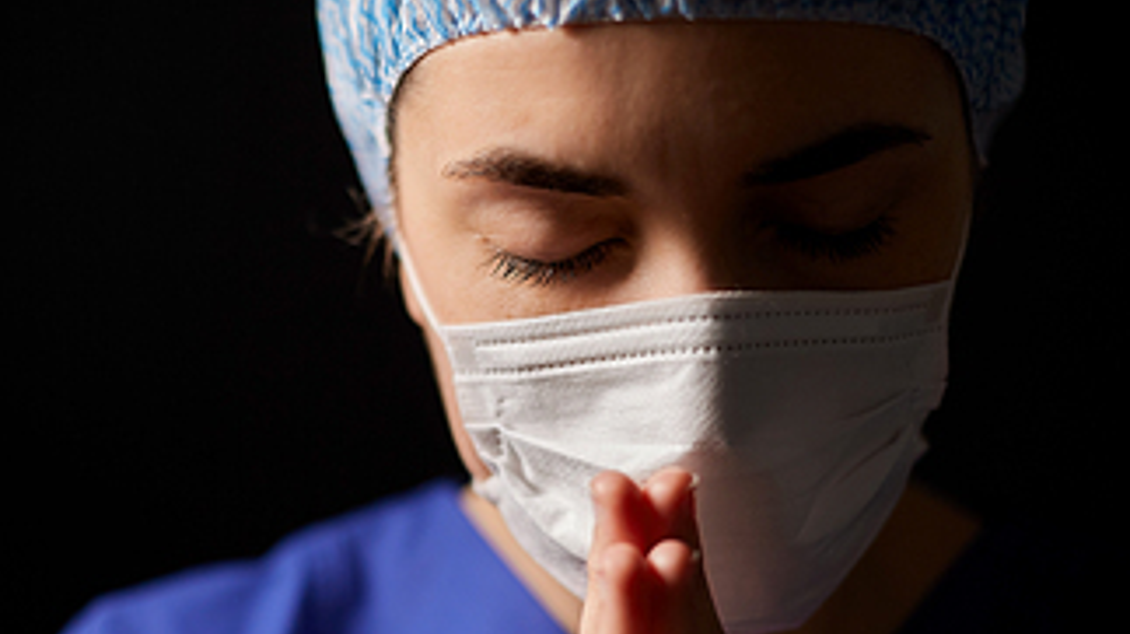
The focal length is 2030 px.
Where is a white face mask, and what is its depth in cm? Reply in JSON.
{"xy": [718, 422], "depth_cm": 49.4}
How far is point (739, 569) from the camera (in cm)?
51.8
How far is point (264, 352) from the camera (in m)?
0.791
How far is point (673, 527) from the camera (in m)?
0.471
